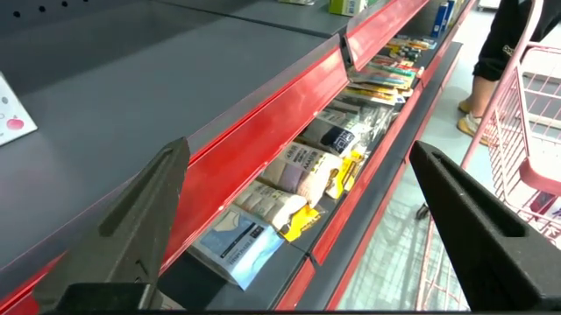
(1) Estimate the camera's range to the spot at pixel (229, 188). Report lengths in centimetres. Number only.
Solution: 18.4
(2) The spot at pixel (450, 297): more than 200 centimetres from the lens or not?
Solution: no
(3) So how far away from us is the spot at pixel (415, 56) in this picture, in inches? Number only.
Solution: 47.3
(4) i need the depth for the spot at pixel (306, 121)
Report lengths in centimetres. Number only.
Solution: 24.4
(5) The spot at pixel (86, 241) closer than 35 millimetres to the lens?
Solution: no
